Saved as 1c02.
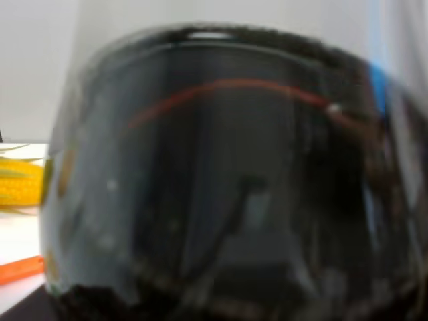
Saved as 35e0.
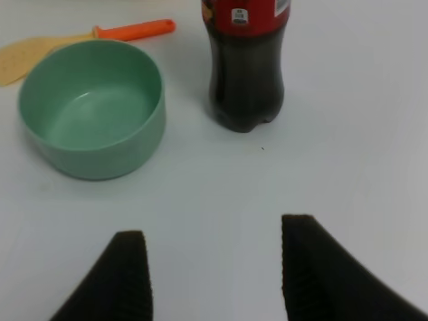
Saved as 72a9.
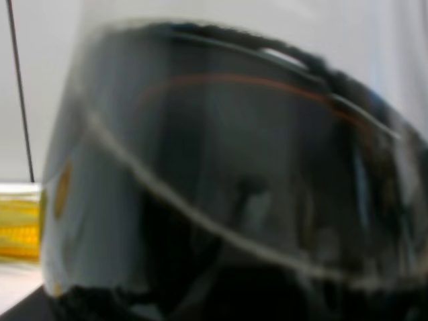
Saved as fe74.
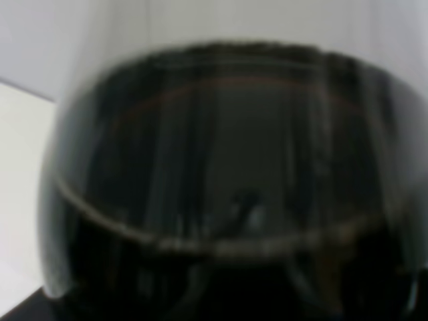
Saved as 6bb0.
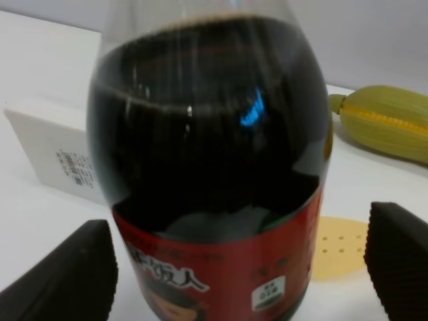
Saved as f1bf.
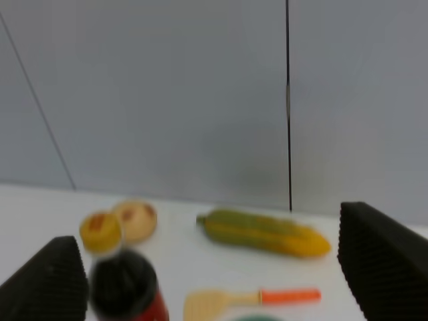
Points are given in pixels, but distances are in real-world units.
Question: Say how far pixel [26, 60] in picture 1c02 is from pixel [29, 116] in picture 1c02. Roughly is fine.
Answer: 6 centimetres.

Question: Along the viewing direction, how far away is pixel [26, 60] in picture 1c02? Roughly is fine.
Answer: 36 centimetres.

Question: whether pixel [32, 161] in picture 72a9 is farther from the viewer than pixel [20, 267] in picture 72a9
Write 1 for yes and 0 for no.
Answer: 1

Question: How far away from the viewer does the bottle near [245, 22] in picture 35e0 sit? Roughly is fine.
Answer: 35 centimetres.

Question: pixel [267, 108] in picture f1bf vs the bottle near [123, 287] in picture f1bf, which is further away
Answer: Pixel [267, 108] in picture f1bf.

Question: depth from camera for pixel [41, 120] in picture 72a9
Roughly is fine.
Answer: 34 centimetres.

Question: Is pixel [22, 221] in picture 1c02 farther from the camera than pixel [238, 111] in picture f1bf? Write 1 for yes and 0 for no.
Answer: 0

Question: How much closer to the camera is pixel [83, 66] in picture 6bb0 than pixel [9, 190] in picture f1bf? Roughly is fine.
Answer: 26 centimetres.

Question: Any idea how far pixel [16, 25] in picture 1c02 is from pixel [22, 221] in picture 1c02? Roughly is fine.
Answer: 17 centimetres.

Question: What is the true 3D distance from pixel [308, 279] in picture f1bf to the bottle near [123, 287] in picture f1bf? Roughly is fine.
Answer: 28 centimetres.

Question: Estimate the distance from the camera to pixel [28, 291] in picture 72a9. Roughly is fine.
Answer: 30 centimetres.

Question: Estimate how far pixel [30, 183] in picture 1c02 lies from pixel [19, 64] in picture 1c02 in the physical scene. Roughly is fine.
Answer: 11 centimetres.

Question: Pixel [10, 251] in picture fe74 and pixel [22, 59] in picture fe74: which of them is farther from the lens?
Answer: Pixel [22, 59] in picture fe74.

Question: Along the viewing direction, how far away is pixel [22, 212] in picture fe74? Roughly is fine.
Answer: 45 centimetres.

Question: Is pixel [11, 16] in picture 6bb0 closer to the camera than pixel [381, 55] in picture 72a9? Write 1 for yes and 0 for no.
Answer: 0

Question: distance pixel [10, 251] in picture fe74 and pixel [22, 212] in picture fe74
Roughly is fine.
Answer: 6 centimetres.

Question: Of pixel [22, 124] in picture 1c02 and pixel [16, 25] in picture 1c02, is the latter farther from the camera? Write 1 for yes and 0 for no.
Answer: 0

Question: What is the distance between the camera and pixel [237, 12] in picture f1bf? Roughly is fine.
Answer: 44 centimetres.

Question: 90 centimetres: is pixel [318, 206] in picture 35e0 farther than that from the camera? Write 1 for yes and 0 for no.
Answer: 0

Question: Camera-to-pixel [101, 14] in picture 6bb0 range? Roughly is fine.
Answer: 49 centimetres.

